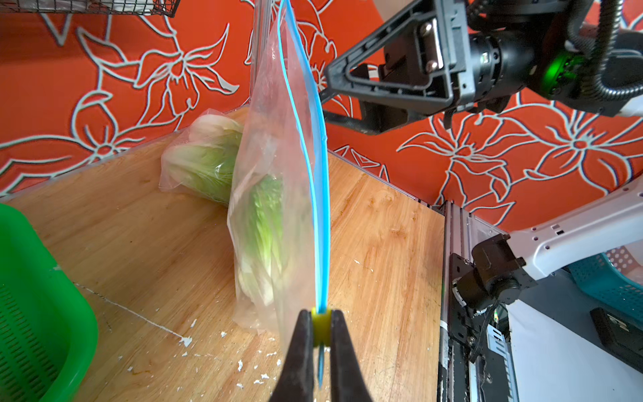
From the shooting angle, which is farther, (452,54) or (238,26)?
(238,26)

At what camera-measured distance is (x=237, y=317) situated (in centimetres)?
32.3

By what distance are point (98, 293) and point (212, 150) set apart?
0.253m

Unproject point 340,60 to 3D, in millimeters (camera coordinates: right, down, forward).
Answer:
(10, -84, 150)

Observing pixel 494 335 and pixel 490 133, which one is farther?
pixel 490 133

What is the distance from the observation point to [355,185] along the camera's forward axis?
24.78 inches

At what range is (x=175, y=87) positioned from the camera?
0.543m

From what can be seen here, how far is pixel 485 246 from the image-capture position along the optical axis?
416 millimetres

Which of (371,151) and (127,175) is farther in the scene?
(371,151)

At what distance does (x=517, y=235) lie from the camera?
379 millimetres

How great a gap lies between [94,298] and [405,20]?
1.508 ft

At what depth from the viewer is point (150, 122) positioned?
528 millimetres

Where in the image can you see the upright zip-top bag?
(275, 156)

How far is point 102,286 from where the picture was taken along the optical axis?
0.310m

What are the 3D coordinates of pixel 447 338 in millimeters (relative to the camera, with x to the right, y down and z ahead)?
(218, 241, 402)

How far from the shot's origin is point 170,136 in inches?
22.16

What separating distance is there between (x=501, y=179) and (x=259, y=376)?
70.2 centimetres

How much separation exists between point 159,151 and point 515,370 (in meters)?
0.814
